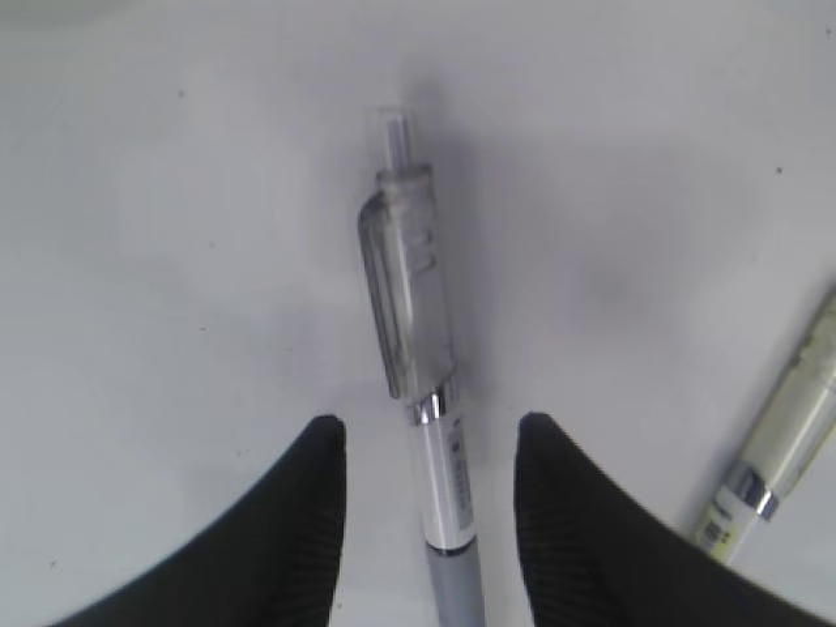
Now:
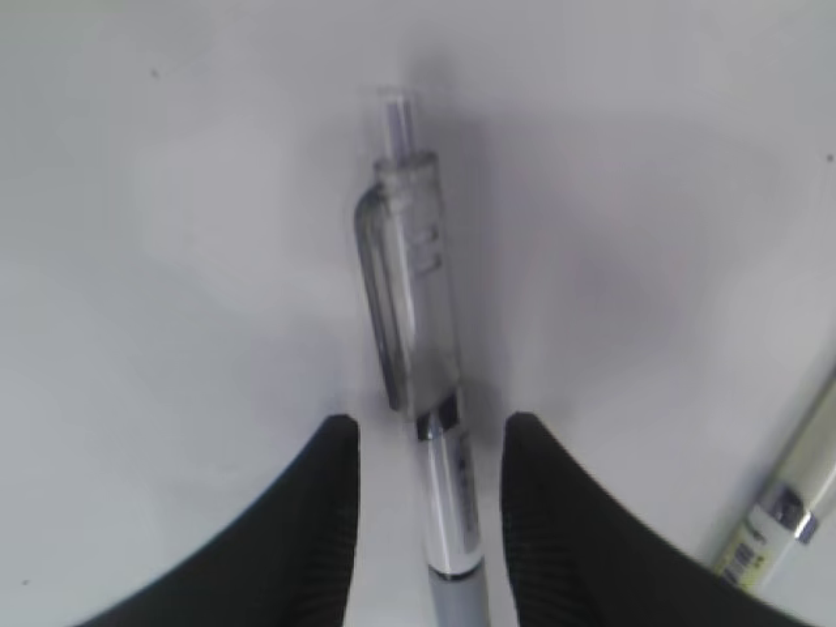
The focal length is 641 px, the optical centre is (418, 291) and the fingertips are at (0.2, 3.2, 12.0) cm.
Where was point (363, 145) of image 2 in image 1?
[366, 159]
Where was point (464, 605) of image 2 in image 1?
[459, 579]
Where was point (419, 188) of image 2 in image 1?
[416, 196]
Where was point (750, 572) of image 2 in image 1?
[718, 548]
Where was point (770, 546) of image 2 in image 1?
[735, 523]
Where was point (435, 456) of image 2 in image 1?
[431, 439]
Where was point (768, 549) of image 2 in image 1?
[734, 525]
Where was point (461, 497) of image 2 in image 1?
[455, 477]
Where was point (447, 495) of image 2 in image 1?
[442, 476]
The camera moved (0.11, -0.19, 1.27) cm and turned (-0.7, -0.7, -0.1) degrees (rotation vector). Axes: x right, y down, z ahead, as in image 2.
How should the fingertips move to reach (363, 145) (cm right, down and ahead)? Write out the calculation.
Same point in image 1: (366, 159)
Lens distortion: small
With the camera's turn undone = (366, 159) rotated by (0.7, 0.7, 0.1) degrees = (374, 151)
Shift in x = 374 − 363 = 11 px
Pixels from centre = 374 − 418 = -44 px
Depth = (focal length × move right − pixels from centre × move ahead) ÷ shift = (641 × 0.11 − (-44) × 1.27) ÷ 11 = (70.51 − (-55.88)) ÷ 11 = 126.39 ÷ 11 = 11.5 cm
Right of the camera = (x − centre x) × depth ÷ focal length = (363 − 418) × 11.5 ÷ 641 = -1.0 cm
Down from the camera = (y − centre y) × depth ÷ focal length = (145 − 291) × 11.5 ÷ 641 = -2.6 cm
Offset = (right, down, depth) − fingertips = (-1.0, -2.6, 11.5) − (0.2, 3.2, 12.0) = (-1.2, -5.8, -0.5) cm
Between the fingers? no
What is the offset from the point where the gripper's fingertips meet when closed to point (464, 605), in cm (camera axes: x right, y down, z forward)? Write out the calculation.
Same point in image 1: (459, 579)
Lens distortion: small
With the camera's turn undone = (459, 579) rotated by (0.7, 0.7, 0.1) degrees = (466, 570)
Shift in y = 570 − 605 = -35 px
Pixels from centre = 570 − 291 = 279 px
Depth = (focal length × move down − pixels from centre × move ahead) ÷ shift = (641 × (-0.19) − 279 × 1.27) ÷ (-35) = (-121.79 − 354.33) ÷ (-35) = -476.12 ÷ (-35) = 13.6 cm
Right of the camera = (x − centre x) × depth ÷ focal length = (464 − 418) × 13.6 ÷ 641 = 1.0 cm
Down from the camera = (y − centre y) × depth ÷ focal length = (605 − 291) × 13.6 ÷ 641 = 6.7 cm
Offset = (right, down, depth) − fingertips = (1.0, 6.7, 13.6) − (0.2, 3.2, 12.0) = (0.8, 3.5, 1.6) cm
Between the fingers? no
